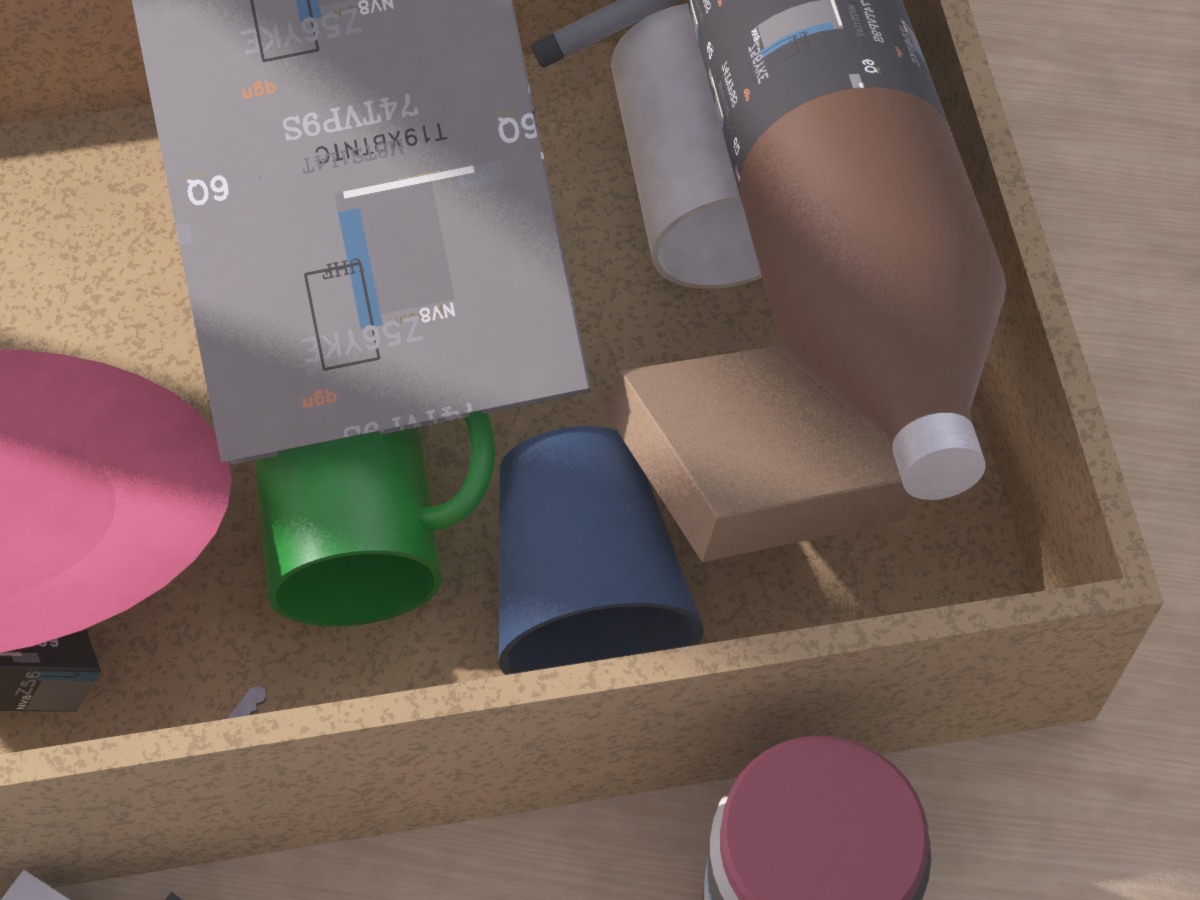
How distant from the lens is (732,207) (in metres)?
0.964

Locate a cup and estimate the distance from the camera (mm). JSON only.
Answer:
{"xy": [585, 556], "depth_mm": 794}

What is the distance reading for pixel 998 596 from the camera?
0.872m

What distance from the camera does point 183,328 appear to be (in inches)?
36.98

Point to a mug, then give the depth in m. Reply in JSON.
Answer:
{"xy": [356, 517], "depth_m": 0.813}

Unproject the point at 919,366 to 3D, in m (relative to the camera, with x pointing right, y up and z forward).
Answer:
(0.114, 0.030, 0.726)

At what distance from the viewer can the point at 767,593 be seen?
0.873m

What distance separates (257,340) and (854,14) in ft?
0.896

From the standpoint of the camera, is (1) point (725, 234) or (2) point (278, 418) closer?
(2) point (278, 418)

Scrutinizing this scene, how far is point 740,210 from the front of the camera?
3.154ft

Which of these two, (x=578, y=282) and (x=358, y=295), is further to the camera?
(x=578, y=282)

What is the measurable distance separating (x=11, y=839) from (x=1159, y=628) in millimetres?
478

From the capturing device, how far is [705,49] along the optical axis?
85.7 cm

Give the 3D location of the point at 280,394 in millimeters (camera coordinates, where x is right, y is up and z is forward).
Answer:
(-129, 22, 817)

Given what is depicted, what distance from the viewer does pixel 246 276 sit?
2.687 ft

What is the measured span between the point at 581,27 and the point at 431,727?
363 mm

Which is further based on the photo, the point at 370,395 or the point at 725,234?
the point at 725,234

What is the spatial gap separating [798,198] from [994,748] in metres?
0.249

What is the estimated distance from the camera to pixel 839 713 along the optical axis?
79.0cm
